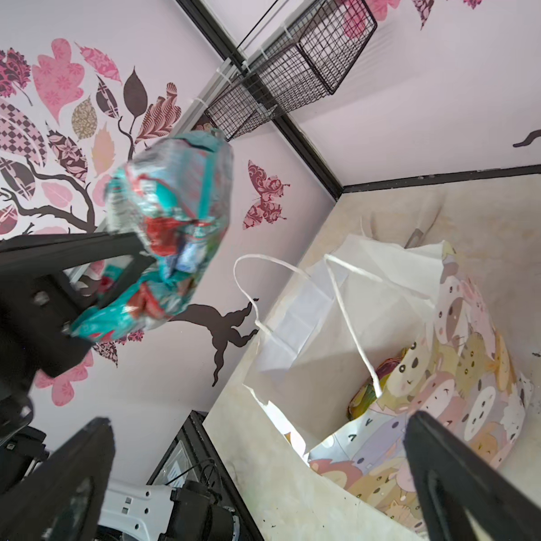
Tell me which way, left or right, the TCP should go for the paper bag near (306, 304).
right
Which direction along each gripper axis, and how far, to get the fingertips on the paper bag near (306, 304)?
6.0 cm right, 12.0 cm down and 23.2 cm forward
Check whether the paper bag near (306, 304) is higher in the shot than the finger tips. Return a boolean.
true
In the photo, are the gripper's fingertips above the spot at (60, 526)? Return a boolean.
true
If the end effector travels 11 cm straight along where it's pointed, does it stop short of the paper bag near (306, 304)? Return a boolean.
true
